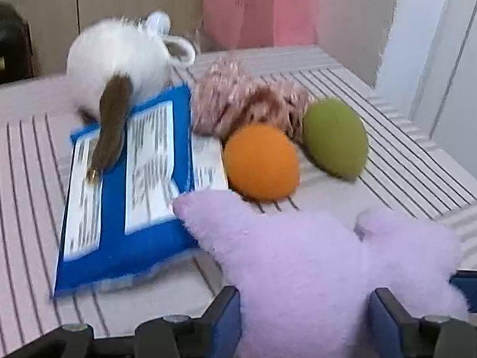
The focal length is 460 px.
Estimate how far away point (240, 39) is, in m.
0.826
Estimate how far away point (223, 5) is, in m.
0.848
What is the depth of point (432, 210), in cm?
29.4
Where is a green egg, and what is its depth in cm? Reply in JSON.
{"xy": [336, 144], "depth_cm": 28.9}
